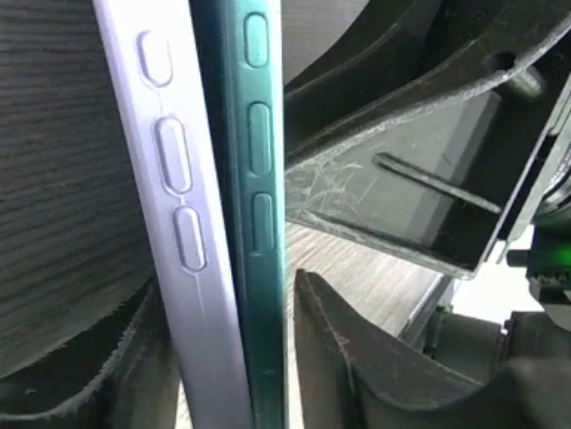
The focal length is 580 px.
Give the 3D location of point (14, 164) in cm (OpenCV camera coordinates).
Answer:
(-5.4, -1.0, 11.2)

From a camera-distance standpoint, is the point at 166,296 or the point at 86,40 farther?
the point at 86,40

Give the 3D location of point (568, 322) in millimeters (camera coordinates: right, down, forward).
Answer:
(144, 55, 305)

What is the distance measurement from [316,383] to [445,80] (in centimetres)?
10.1

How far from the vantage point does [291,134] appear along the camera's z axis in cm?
18.3

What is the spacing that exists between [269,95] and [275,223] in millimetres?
22

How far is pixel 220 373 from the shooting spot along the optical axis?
10.1cm

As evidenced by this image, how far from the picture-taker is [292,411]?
27.8 centimetres

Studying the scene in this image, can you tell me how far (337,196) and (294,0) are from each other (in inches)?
3.62

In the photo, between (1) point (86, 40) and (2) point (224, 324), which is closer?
(2) point (224, 324)

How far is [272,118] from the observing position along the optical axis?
0.308 feet

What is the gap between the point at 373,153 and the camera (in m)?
0.16

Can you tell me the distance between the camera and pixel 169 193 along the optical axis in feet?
0.28

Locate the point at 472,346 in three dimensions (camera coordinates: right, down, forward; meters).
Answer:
(0.161, 0.114, 0.515)

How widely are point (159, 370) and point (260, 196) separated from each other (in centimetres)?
3.5

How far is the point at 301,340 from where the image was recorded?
122 mm

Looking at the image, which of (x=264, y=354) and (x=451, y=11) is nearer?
(x=264, y=354)

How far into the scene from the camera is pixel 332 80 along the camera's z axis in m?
0.19

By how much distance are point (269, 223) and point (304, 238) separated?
159mm

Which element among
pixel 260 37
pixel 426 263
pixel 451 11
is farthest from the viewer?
pixel 451 11

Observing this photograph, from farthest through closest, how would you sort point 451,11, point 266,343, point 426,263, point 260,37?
1. point 451,11
2. point 426,263
3. point 266,343
4. point 260,37

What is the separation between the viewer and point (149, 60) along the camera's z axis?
0.246ft
